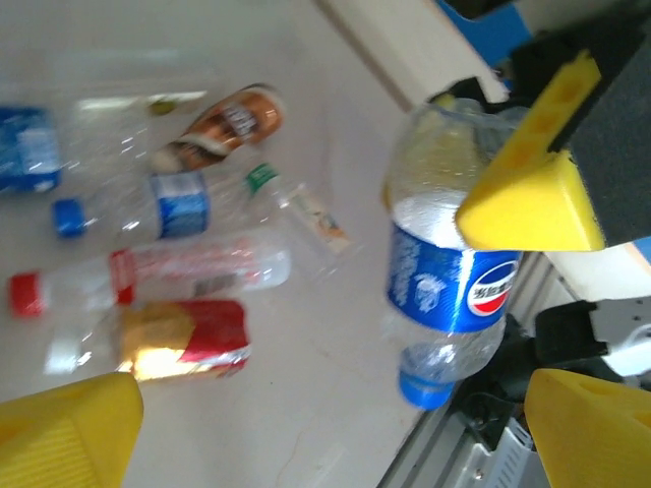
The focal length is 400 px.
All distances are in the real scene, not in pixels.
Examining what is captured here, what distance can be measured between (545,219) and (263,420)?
297mm

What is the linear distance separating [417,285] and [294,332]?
0.242 m

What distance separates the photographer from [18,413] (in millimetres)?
73

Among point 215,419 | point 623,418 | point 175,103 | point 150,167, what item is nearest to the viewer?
point 623,418

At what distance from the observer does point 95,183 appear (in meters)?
0.325

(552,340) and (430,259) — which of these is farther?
(552,340)

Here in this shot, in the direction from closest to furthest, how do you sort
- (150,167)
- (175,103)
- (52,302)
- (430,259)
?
(430,259), (52,302), (150,167), (175,103)

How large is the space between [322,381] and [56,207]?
0.271 metres

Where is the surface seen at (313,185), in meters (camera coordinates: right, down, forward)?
(-0.015, -0.072, 0.500)

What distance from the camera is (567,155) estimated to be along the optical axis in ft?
0.353

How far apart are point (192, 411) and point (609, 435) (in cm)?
30.8

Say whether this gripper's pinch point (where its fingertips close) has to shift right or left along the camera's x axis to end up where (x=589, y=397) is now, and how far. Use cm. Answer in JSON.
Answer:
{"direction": "right", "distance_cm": 4.8}

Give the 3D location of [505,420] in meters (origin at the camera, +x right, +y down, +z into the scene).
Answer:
(0.210, 0.208, 0.465)

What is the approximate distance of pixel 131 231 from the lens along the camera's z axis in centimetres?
32.1

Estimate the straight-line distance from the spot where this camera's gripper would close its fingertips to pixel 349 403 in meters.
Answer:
0.319

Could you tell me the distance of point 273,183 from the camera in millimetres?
402

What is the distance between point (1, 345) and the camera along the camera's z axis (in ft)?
0.892

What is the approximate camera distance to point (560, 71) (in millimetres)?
129

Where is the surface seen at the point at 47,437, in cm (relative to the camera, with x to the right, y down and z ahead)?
(-4.6, 3.2, 6.6)

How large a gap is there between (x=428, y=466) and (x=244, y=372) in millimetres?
216

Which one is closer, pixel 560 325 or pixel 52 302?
pixel 52 302

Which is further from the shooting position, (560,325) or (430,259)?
(560,325)

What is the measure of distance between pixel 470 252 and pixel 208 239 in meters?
0.236

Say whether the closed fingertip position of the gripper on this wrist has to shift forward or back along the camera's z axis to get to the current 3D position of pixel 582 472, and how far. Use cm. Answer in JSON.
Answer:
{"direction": "back", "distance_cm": 1.9}

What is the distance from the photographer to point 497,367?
473mm

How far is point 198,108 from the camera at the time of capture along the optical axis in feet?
1.400

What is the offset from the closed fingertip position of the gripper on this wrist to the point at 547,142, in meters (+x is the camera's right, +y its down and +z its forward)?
(0.062, -0.064, 0.021)
